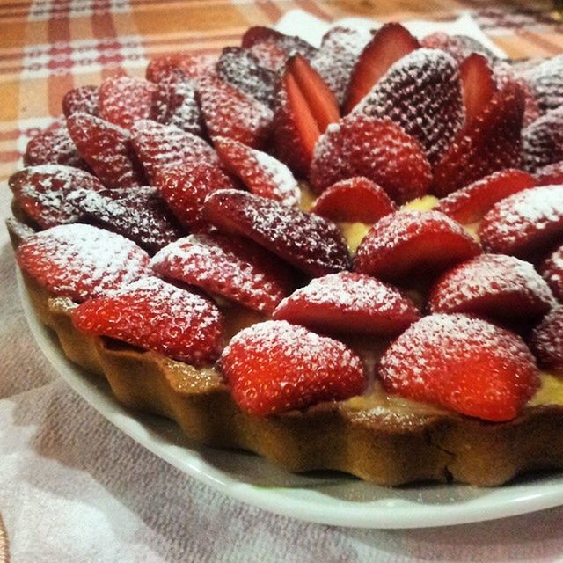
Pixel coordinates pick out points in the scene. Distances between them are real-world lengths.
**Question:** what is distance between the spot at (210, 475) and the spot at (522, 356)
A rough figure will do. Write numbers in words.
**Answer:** eight centimetres

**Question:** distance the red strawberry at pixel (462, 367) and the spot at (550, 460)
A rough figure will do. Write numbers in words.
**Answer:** three centimetres

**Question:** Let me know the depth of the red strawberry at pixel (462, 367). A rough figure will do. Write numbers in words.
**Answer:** twenty-four centimetres

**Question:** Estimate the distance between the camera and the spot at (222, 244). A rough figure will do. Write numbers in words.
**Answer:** twenty-eight centimetres

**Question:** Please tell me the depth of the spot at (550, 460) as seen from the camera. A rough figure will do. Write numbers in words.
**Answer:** twenty-five centimetres

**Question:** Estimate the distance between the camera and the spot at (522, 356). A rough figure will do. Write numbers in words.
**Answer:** twenty-five centimetres

